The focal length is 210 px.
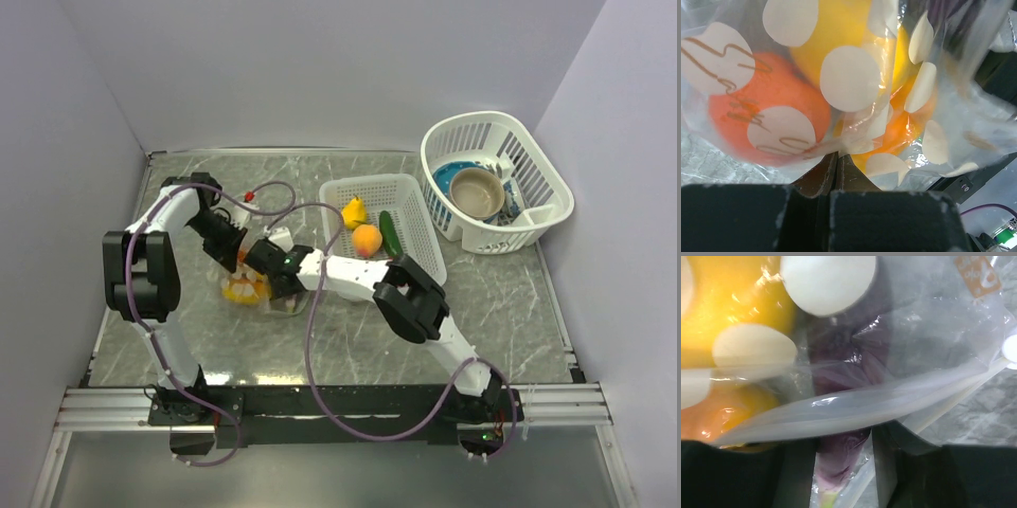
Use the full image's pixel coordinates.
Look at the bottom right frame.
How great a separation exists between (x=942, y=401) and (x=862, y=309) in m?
0.089

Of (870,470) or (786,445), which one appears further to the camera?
(870,470)

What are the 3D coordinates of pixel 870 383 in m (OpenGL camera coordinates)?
(0.012, -0.002, -0.137)

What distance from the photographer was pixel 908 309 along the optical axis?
0.133 m

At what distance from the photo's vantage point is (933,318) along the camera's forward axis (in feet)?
0.445

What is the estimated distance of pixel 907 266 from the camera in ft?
0.411

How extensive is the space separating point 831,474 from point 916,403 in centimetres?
7.5

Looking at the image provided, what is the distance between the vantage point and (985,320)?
13.7cm

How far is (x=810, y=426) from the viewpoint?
0.103 meters

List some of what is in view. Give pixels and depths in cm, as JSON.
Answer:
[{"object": "orange tag", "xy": [976, 274], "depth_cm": 12.8}]

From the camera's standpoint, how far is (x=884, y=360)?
14.2 cm

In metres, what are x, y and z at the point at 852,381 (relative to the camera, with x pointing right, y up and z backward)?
(-0.001, 0.000, -0.133)

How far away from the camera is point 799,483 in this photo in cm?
8.5

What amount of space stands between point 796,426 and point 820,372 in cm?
4.3

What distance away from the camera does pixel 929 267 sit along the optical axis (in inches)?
4.96

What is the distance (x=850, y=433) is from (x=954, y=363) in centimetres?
8.9

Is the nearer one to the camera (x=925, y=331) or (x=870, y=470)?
(x=925, y=331)

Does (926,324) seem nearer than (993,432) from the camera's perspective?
Yes
